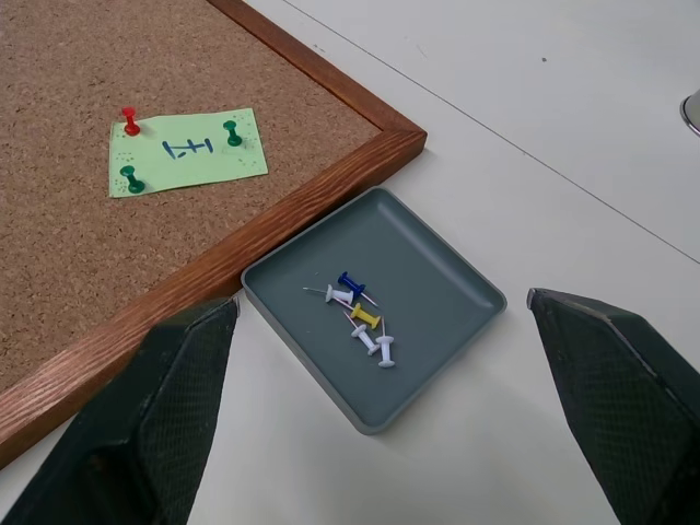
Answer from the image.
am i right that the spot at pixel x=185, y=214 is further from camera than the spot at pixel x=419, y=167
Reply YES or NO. NO
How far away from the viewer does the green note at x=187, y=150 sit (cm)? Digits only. 22.6
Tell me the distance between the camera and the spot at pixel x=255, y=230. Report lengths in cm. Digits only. 20.4
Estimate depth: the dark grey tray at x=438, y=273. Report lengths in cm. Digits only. 22.1
